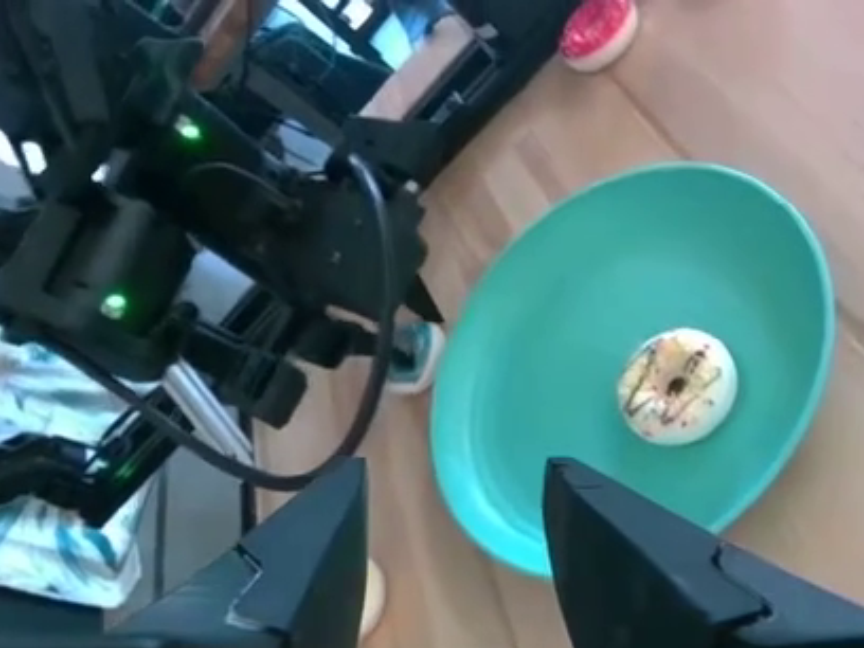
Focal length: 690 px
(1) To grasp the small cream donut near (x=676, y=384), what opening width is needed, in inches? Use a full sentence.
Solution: The small cream donut near (x=676, y=384) has a width of 1.8 in.
